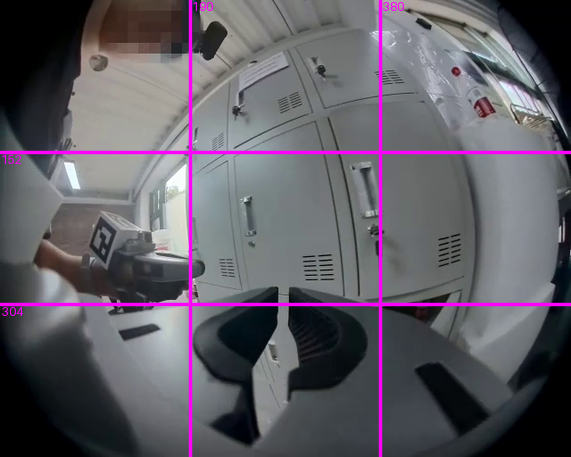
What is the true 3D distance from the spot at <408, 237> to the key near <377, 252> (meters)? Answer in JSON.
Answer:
{"answer_m": 0.085}
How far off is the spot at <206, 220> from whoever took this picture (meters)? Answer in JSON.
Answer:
{"answer_m": 0.448}
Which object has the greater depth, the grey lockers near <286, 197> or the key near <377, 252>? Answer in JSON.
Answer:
{"answer": "grey lockers"}
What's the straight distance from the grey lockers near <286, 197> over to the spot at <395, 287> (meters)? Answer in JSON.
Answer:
{"answer_m": 0.308}
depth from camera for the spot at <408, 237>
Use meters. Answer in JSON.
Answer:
{"answer_m": 0.205}
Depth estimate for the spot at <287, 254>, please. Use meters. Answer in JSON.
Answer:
{"answer_m": 0.320}
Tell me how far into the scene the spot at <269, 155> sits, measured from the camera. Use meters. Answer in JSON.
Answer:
{"answer_m": 0.336}
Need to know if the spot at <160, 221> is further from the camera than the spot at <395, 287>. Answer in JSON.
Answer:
{"answer": true}
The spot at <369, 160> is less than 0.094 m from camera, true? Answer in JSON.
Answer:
{"answer": false}
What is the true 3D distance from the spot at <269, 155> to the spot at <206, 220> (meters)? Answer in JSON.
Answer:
{"answer_m": 0.318}
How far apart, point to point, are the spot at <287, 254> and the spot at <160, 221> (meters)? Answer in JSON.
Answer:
{"answer_m": 3.049}
